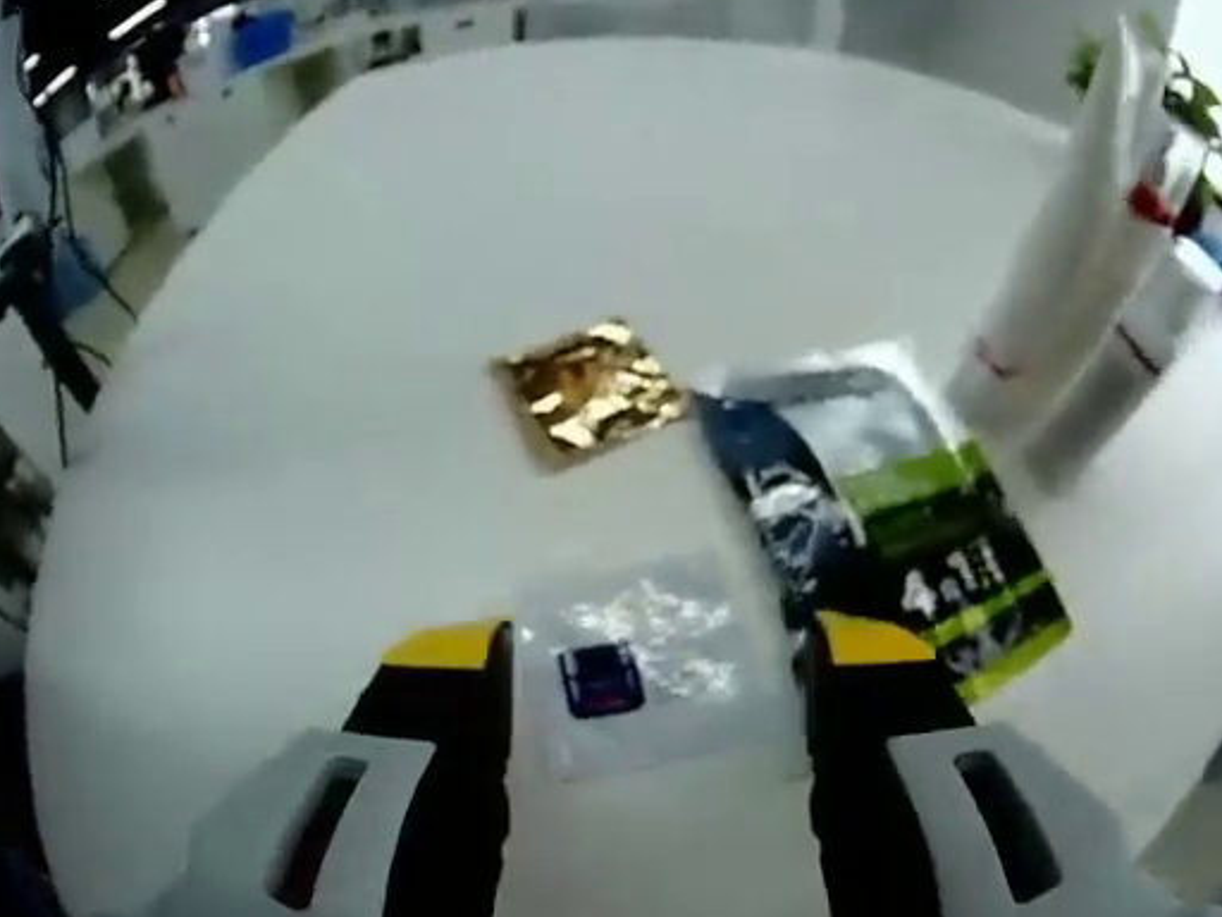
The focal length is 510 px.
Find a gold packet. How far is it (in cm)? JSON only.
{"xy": [588, 390], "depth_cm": 20.3}
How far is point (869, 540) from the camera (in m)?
0.158
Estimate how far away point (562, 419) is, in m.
0.194
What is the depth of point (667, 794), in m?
0.111
